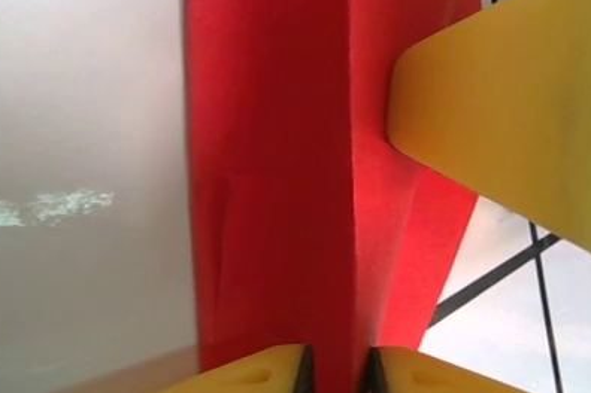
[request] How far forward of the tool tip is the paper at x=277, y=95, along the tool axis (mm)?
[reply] 23
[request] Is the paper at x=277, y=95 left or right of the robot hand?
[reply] left
